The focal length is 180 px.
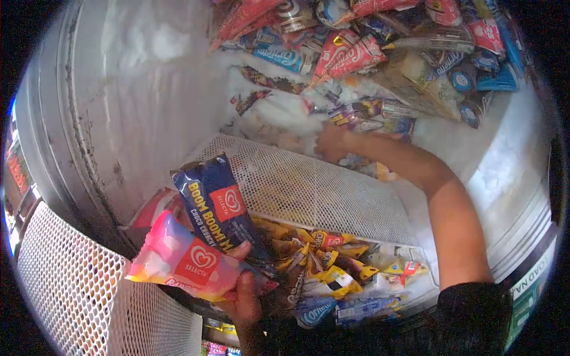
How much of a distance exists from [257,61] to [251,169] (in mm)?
225

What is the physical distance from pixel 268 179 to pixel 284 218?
92 millimetres

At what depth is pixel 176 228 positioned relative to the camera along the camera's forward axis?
0.10 m

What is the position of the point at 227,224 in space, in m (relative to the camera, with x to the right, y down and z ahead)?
(-0.057, 0.044, 0.172)

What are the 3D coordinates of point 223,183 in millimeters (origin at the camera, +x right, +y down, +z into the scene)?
(-60, 3, 173)

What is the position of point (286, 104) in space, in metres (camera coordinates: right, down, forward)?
(0.004, -0.219, 0.495)

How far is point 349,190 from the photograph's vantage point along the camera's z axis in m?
0.38

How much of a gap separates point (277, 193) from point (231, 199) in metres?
0.14

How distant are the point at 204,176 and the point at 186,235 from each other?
0.08 meters

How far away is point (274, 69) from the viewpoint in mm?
336

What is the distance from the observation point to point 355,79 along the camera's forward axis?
1.265ft

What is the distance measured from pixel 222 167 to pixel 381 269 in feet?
0.89

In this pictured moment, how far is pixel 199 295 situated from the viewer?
114 mm

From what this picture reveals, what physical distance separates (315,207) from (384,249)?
148 millimetres

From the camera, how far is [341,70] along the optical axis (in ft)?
0.92

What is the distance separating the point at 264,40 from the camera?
25.4cm

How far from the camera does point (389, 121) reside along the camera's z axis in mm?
453

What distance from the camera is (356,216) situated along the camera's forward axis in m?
0.31
